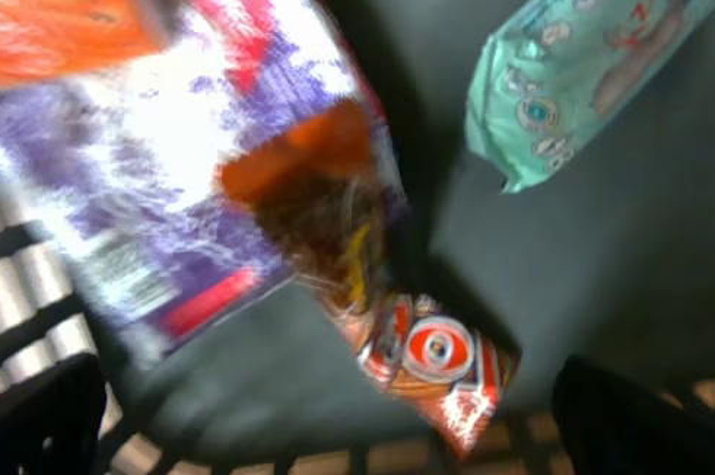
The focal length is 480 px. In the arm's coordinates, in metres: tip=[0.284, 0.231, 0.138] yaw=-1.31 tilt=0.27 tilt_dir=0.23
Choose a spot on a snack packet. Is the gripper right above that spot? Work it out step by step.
Snack packet: pixel (304, 184)
Going straight down, the gripper lands at: (322, 296)
Error right in the image ≈ -0.006 m
Error up in the image ≈ 0.034 m
Image right, in the arm's axes = (cos(yaw), sin(yaw)) = (cos(-1.31), sin(-1.31)) = (0.258, -0.966)
Image up, in the arm's axes = (-sin(yaw), cos(yaw)) = (0.966, 0.258)
Move = error right × image right + error up × image up = -0.006 × (0.258, -0.966) + 0.034 × (0.966, 0.258) = (0.031, 0.015) m
Target = tip + move = (0.284, 0.231) + (0.031, 0.015) = (0.315, 0.246) m
Distance to move = √(0.031² + 0.015²) = 0.034 m
Lined up (within 0.02 m)? 0.034 ≥ 0.02, so no
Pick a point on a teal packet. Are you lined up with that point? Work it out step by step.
Teal packet: pixel (577, 51)
Going straight down, the gripper lands at: (322, 296)
Error right in the image ≈ 0.089 m
Error up in the image ≈ 0.077 m
Image right, in the arm's axes = (cos(yaw), sin(yaw)) = (cos(-1.31), sin(-1.31)) = (0.258, -0.966)
Image up, in the arm's axes = (-sin(yaw), cos(yaw)) = (0.966, 0.258)
Move = error right × image right + error up × image up = 0.089 × (0.258, -0.966) + 0.077 × (0.966, 0.258) = (0.097, -0.066) m
Target = tip + move = (0.284, 0.231) + (0.097, -0.066) = (0.381, 0.165) m
Distance to move = √(0.097² + (-0.066)²) = 0.117 m
Lined up (within 0.02 m)? 0.117 ≥ 0.02, so no
